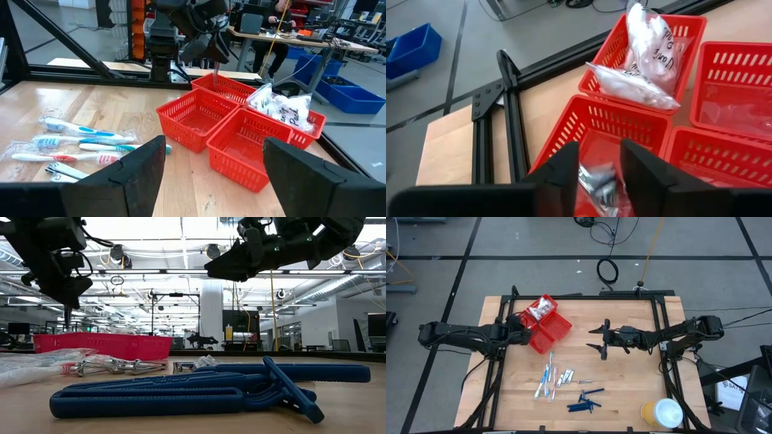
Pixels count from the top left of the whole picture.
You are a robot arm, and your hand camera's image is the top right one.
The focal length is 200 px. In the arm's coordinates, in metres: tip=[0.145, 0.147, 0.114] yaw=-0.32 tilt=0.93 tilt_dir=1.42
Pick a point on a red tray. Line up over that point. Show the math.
Red tray: pixel (628, 130)
Spot straight below the gripper: (613, 182)
Error right in the image ≈ 0.021 m
Error up in the image ≈ 0.062 m
Image right, in the arm's axes = (cos(yaw), sin(yaw)) = (cos(-0.32), sin(-0.32)) = (0.949, -0.315)
Image up, in the arm's axes = (-sin(yaw), cos(yaw)) = (0.315, 0.949)
Move = error right * image right + error up * image up = 0.021 * (0.949, -0.315) + 0.062 * (0.315, 0.949) = (0.039, 0.052) m
New position = tip + move = (0.145, 0.147) + (0.039, 0.052) = (0.184, 0.199) m
Length of the move = sqrt(0.039^2 + 0.052^2) = 0.065 m
Lined up before the move (within 0.02 m)? 0.065 >= 0.02, so no
